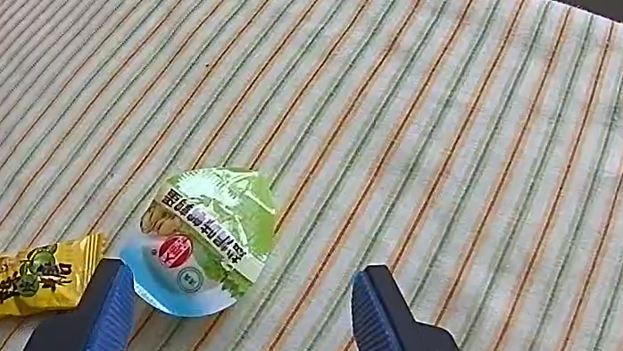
Input: Approaching the yellow candy packet located at x=37, y=278 to sweep it apart from the jelly cup: come at it from the left or right, in camera terms?
Output: right
Input: To slide the jelly cup away from the centre of the photo, which side of it should you push on, right or left?
Output: right
Input: If the robot turns its camera a little to the left, does the yellow candy packet located at x=37, y=278 move toward the middle of the view?
Output: yes
